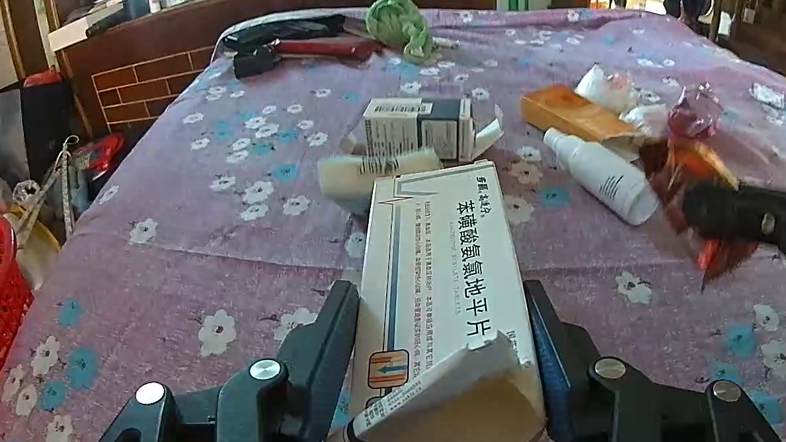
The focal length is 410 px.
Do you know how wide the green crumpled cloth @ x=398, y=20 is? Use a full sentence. A grasp on the green crumpled cloth @ x=398, y=20 requires a jaw opening of about 6.6 centimeters.
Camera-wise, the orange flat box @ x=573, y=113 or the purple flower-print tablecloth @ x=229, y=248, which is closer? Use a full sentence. Of the two, the orange flat box @ x=573, y=113 and the purple flower-print tablecloth @ x=229, y=248, the one nearest the camera is the purple flower-print tablecloth.
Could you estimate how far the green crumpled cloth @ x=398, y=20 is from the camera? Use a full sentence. Seen from the camera, the green crumpled cloth @ x=398, y=20 lies at a depth of 52.4 centimeters.
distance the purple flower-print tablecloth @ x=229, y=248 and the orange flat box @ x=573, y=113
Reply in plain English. Straight-line distance, the purple flower-print tablecloth @ x=229, y=248 to the orange flat box @ x=573, y=113: 26.3 centimeters.
